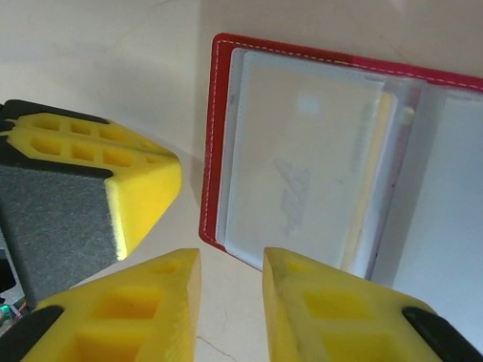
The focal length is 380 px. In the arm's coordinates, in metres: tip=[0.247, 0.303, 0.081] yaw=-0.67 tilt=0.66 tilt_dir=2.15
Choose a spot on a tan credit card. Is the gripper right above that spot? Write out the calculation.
Tan credit card: at (372, 154)
Going straight down, the gripper lands at: (324, 191)
Offset right in the picture ≈ 0.016 m
Offset up in the picture ≈ 0.017 m
Picture right, in the arm's axes = (cos(yaw), sin(yaw)) = (cos(-0.67), sin(-0.67)) = (0.784, -0.621)
Picture up, in the arm's axes = (-sin(yaw), cos(yaw)) = (0.621, 0.784)
Move = offset right × picture right + offset up × picture up = 0.016 × (0.784, -0.621) + 0.017 × (0.621, 0.784) = (0.023, 0.003) m
Goal = tip + move = (0.247, 0.303) + (0.023, 0.003) = (0.270, 0.306) m
Distance to move = √(0.023² + 0.003²) = 0.023 m
Lined up (within 0.02 m)? 0.023 ≥ 0.02, so no
